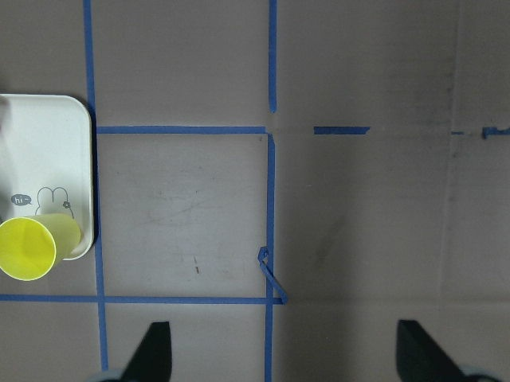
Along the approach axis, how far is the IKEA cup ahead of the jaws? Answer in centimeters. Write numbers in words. thirty-two centimetres
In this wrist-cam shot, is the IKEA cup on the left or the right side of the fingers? left
